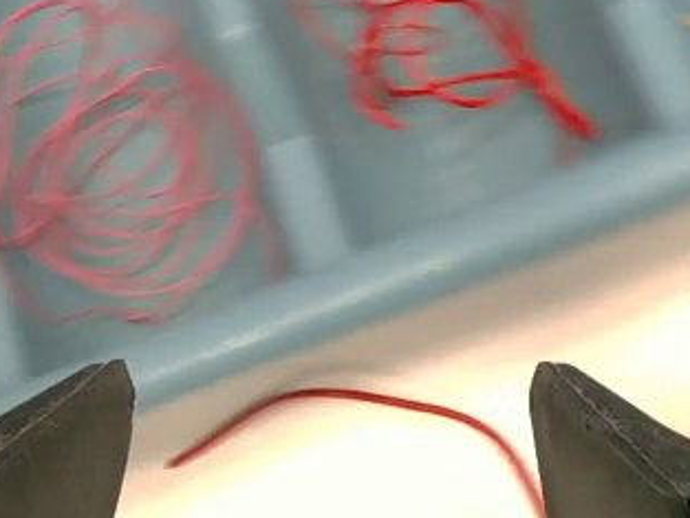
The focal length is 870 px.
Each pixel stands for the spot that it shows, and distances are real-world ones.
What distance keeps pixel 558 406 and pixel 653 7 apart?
0.594 feet

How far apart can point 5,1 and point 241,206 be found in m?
0.152

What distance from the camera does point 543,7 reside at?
0.313 metres

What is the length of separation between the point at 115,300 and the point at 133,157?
62mm

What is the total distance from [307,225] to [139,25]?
14.6cm

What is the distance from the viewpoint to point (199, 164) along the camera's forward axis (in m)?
0.342

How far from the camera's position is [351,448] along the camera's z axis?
30.9 cm

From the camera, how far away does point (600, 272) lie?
304mm

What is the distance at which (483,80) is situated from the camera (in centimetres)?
31.6

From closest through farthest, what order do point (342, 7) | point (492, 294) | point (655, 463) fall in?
point (655, 463) → point (492, 294) → point (342, 7)

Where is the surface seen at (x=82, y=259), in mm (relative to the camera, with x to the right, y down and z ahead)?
(-99, 0, 329)

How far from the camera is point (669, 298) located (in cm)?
29.5

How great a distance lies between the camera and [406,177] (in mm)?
311

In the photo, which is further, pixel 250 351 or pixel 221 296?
pixel 221 296

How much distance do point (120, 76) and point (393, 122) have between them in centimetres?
12.4

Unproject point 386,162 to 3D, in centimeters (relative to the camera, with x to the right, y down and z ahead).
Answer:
(1.5, -3.5, 31.1)

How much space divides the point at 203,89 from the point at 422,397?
149 millimetres

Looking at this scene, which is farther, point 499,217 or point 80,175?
point 80,175

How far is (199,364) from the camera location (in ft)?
0.771

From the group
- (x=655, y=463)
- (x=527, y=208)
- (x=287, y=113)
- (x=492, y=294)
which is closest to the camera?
(x=655, y=463)

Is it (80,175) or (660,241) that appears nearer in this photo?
(660,241)

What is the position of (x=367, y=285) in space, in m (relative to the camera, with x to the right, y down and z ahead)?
(0.006, 0.007, 0.228)

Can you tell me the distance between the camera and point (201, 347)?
23.5cm
